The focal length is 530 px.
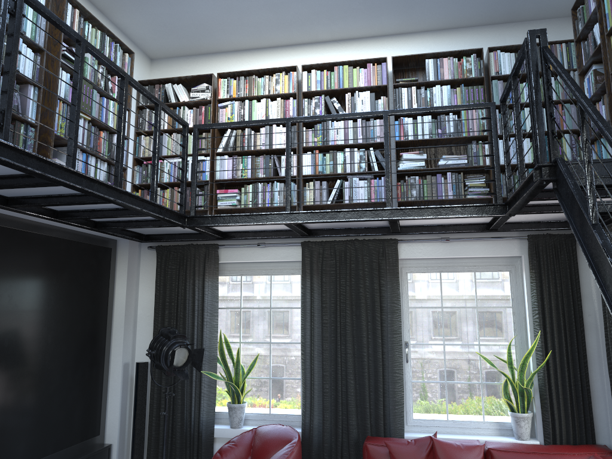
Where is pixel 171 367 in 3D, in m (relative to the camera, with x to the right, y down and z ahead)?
(-1.11, 1.32, 4.37)

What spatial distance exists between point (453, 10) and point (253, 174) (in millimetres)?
2484

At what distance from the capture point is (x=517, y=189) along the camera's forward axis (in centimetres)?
355

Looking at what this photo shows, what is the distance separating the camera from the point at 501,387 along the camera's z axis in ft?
15.9

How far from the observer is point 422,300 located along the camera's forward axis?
511 centimetres

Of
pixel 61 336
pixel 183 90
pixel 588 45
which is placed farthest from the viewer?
pixel 183 90

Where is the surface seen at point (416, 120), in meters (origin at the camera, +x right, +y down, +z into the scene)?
(1.05, -0.83, 5.02)

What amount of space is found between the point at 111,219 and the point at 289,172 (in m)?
1.63

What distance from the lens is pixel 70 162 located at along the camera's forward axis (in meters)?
3.06

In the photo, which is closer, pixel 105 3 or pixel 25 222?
pixel 25 222

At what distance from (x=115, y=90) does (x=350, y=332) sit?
3.08 metres

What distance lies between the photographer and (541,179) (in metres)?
2.94

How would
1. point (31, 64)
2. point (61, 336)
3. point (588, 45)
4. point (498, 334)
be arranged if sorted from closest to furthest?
point (31, 64) < point (588, 45) < point (61, 336) < point (498, 334)

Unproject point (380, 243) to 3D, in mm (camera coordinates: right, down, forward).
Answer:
(709, 336, 5048)

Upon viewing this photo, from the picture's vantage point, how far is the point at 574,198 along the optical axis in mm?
2656

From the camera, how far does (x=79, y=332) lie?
4732 millimetres

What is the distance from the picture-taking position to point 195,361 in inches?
180

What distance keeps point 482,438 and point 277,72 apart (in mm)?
3981

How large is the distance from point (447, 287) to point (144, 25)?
3.96 metres

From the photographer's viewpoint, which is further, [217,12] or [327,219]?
[217,12]

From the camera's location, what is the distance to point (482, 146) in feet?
16.0

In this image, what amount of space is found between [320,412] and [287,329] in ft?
2.81

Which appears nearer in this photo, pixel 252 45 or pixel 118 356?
pixel 118 356
